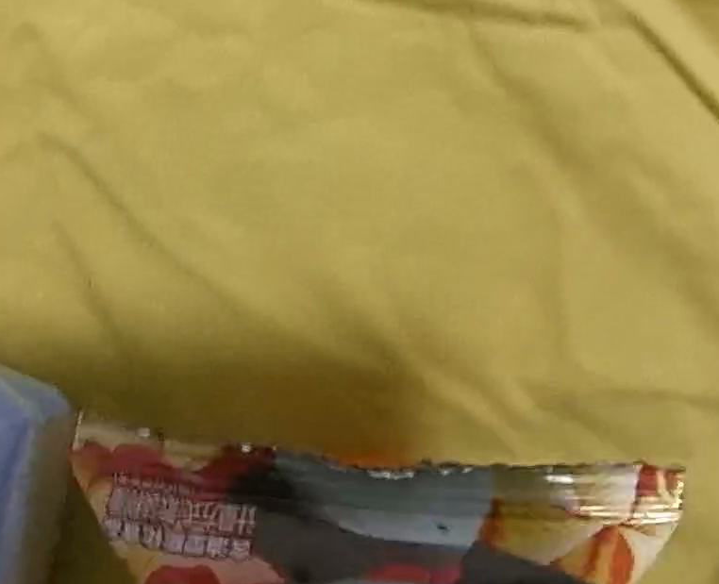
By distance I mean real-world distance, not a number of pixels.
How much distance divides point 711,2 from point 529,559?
0.478 feet

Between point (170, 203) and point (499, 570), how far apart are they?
0.085m

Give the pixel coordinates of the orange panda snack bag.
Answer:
(374, 579)

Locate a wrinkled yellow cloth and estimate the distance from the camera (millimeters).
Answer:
(354, 117), 109 millimeters

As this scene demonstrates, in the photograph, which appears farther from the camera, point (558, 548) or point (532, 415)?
point (532, 415)

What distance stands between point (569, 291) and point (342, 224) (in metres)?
0.047

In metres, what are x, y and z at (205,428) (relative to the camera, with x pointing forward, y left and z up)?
(0.106, 0.030, -0.026)

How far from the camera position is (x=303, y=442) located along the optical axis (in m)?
0.108

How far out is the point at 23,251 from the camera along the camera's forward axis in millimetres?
102

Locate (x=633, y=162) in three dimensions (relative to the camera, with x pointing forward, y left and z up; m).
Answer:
(0.113, -0.059, 0.030)

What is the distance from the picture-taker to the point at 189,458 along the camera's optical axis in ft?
0.212

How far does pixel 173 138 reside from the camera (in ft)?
0.344

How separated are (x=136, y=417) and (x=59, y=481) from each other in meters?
0.020

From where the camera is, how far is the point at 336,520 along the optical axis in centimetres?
6.0

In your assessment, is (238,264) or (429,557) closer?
(429,557)

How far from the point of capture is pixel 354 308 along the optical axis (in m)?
0.108

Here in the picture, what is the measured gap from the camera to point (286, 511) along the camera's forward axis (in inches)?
2.40

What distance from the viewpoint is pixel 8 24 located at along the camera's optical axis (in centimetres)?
10.1
